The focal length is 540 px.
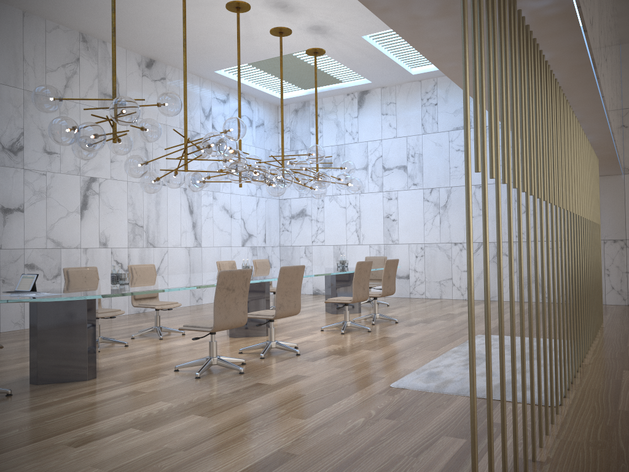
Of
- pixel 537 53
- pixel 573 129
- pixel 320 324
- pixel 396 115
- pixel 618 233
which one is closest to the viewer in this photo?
pixel 537 53

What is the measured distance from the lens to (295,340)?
700 centimetres

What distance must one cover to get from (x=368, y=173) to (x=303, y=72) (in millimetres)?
2835

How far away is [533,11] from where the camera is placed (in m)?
3.08

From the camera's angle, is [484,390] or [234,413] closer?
[234,413]

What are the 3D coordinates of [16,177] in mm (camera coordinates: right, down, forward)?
(-4602, -898, 8424)

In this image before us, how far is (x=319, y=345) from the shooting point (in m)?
6.62

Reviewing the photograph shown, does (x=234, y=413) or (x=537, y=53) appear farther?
(x=234, y=413)

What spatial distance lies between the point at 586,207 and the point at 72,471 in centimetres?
571

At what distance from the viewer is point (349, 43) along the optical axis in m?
10.2

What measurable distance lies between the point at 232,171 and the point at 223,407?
313cm

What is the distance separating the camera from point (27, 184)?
28.1ft

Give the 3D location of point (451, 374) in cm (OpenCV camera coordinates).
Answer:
(124, 125, 493)

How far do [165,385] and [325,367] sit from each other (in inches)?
61.1

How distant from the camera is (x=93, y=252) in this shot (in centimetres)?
957

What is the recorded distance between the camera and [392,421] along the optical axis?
12.1ft

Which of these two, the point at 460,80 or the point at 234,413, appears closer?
the point at 234,413

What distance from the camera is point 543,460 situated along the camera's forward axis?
300 centimetres

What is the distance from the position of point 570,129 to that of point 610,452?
299cm

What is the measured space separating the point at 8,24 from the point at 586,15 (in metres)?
8.33

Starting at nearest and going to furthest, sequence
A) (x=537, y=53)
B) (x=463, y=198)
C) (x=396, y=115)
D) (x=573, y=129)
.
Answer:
(x=537, y=53)
(x=573, y=129)
(x=463, y=198)
(x=396, y=115)

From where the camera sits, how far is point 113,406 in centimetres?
417

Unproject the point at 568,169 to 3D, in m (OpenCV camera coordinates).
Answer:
(2.23, -0.58, 4.77)
